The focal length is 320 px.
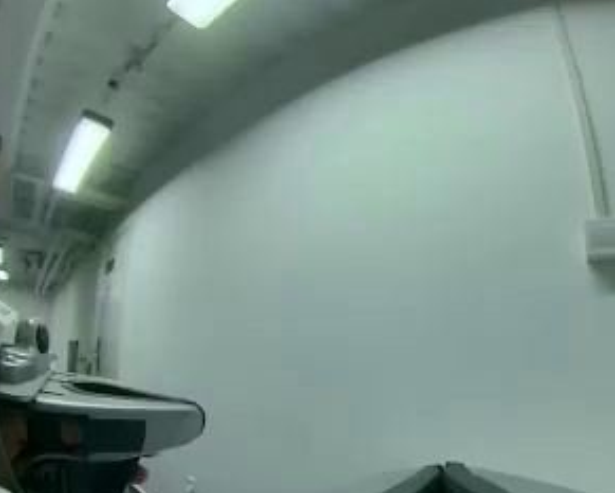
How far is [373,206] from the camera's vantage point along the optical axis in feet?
3.173

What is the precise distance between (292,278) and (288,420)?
0.477m

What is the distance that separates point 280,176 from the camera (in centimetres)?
136.7

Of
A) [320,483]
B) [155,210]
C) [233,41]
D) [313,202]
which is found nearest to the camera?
[320,483]

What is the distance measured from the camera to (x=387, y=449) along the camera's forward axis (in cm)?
73.0

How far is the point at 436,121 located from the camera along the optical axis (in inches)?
34.86

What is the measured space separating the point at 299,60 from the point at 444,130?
1015mm

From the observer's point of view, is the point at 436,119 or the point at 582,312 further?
the point at 436,119

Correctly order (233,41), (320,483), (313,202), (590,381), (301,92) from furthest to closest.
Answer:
(233,41)
(301,92)
(313,202)
(320,483)
(590,381)

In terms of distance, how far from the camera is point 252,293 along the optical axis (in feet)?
4.294

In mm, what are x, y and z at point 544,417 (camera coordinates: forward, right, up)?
(472, 464, -355)

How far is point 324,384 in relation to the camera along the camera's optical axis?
0.940 meters

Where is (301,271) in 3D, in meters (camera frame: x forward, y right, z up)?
(1.127, -0.022, -0.084)

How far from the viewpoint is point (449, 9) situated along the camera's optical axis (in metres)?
1.000

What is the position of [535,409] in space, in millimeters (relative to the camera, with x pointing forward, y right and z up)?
(490, 452, -340)

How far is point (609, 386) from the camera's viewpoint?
39.1 centimetres

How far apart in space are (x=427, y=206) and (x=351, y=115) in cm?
52.0

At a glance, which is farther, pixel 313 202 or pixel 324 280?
pixel 313 202

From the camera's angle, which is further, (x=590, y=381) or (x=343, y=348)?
(x=343, y=348)

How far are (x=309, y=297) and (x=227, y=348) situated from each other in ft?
1.713

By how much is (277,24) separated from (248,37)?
0.180 meters

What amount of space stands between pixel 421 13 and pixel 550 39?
550mm

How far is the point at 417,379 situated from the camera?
0.718 meters
